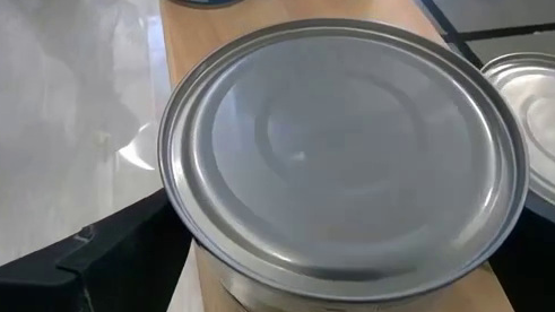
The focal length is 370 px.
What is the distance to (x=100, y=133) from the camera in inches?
15.26

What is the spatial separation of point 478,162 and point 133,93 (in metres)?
0.401

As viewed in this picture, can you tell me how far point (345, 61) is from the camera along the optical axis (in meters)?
0.102

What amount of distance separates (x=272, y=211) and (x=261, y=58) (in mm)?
46

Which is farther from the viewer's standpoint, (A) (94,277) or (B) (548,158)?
(B) (548,158)

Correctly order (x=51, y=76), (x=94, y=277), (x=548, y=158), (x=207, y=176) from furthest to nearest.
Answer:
1. (x=51, y=76)
2. (x=548, y=158)
3. (x=207, y=176)
4. (x=94, y=277)

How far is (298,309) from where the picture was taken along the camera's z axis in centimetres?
8.0

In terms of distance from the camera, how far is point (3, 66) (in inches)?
17.25

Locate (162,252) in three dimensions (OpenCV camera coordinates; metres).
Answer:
(-0.026, 0.022, 0.087)

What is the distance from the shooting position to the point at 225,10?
0.885ft

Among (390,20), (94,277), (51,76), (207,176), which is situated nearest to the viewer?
(94,277)

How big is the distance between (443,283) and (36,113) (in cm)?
43.9

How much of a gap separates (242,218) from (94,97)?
39.3 cm

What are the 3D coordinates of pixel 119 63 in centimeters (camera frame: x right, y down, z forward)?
(-18.6, -10.9, 44.6)

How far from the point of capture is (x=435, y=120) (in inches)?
3.57

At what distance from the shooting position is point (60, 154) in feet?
1.224

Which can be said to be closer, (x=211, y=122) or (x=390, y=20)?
(x=211, y=122)

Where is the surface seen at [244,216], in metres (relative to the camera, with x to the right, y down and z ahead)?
(-0.007, 0.013, 0.081)

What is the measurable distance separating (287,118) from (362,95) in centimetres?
2.1

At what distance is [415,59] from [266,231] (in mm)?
64

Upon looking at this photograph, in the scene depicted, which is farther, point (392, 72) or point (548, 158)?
point (548, 158)

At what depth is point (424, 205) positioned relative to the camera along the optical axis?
80 millimetres

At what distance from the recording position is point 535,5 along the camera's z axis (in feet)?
6.849
